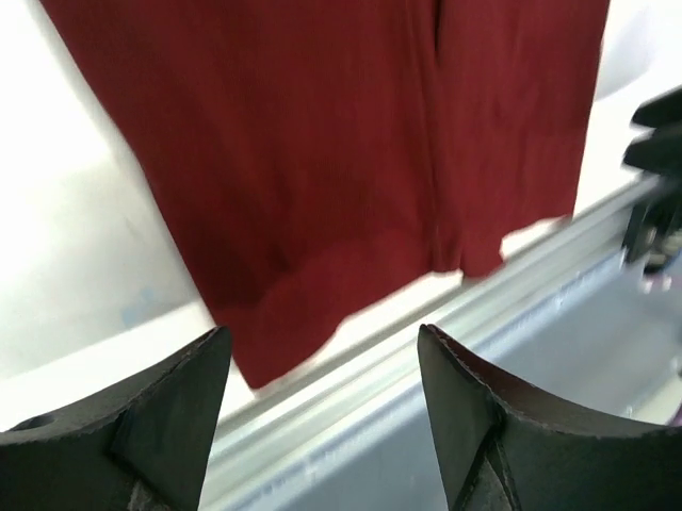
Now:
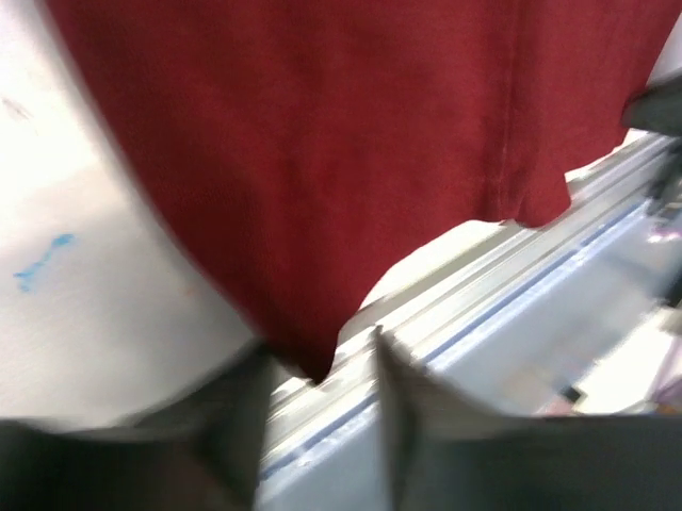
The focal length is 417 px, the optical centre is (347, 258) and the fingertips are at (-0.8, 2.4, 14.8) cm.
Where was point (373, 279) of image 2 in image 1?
[338, 325]
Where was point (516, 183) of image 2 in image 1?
[451, 247]
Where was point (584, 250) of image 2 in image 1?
[562, 295]
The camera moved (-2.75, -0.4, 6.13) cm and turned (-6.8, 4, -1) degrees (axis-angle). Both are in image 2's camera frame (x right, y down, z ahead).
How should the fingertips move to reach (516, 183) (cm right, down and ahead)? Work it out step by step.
Same point in image 1: (451, 247)
Lens distortion: small
Corrected for the turn = (451, 247) rotated by (6.8, -4, 1) degrees = (422, 199)
Shift in x = 422 - 516 = -94 px
Pixels from centre = 422 - 347 = 75 px
Depth = (focal length * move right - pixels from centre * move ahead) / shift = (417 * (-2.75) - 75 * 6.13) / (-94) = (-1146.75 - 459.75) / (-94) = -1606.5 / (-94) = 17.1 cm
Right of the camera = (x - centre x) * depth / focal length = (516 - 347) * 17.1 / 417 = 6.9 cm
Down from the camera = (y - centre y) * depth / focal length = (183 - 258) * 17.1 / 417 = -3.1 cm
Offset = (right, down, depth) - fingertips = (6.9, -3.1, 17.1) - (-0.8, 2.4, 14.8) = (7.7, -5.5, 2.3) cm
Would the fingertips close on that exact spot? no
